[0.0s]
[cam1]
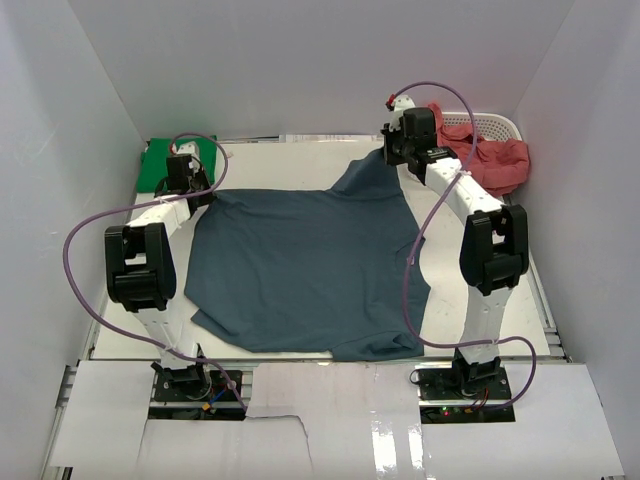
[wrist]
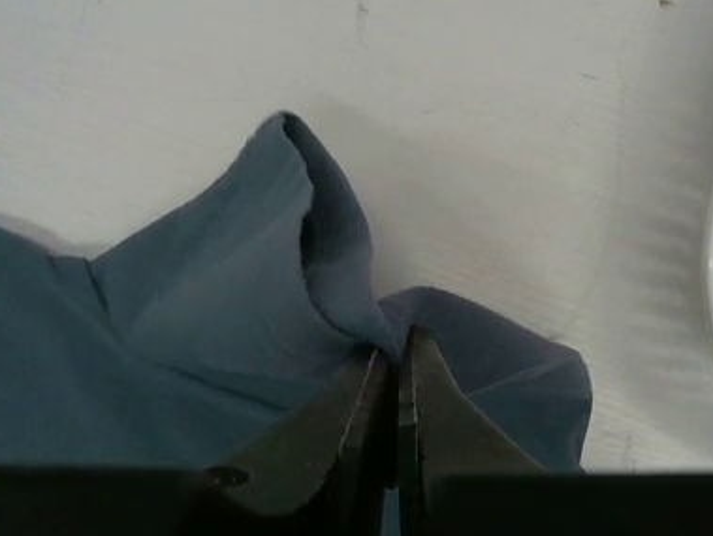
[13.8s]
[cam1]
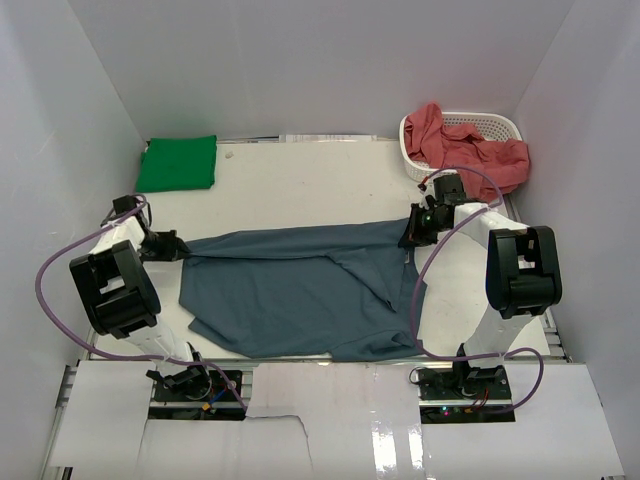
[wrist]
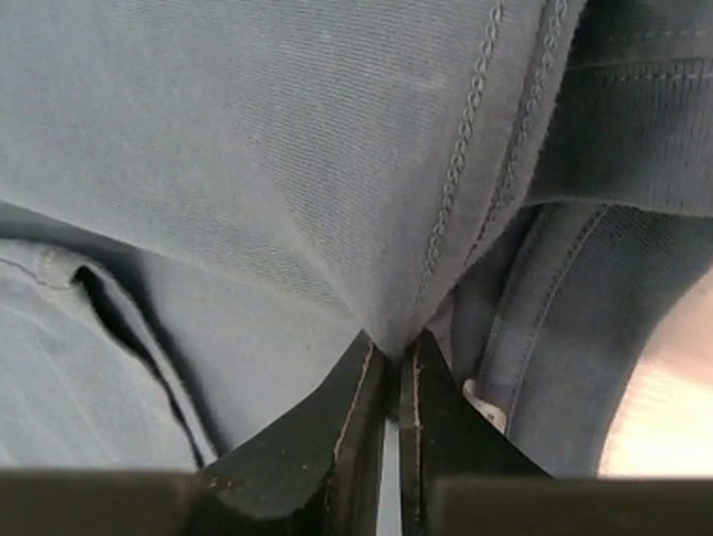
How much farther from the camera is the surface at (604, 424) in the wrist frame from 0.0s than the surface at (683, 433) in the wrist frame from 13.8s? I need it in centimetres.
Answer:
14.4cm.
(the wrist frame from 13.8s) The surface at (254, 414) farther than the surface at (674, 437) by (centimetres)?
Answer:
~6.0cm.
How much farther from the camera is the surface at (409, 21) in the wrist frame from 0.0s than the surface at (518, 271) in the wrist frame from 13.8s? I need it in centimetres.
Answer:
18.1cm.
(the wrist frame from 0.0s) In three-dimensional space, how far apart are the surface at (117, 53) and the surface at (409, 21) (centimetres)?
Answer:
~13.1cm.
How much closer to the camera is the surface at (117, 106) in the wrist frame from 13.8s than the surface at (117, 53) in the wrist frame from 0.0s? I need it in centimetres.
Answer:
16.8cm.
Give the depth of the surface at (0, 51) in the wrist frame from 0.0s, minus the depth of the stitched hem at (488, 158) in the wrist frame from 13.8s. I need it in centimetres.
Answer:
23.7cm.
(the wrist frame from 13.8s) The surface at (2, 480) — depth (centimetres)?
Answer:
~3.6cm.
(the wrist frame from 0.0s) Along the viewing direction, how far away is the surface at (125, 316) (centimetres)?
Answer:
~32.1cm.
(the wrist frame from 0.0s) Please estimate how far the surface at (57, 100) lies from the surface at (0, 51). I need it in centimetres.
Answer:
~3.7cm.
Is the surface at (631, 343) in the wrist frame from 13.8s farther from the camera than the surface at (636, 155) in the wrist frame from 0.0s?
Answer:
No.
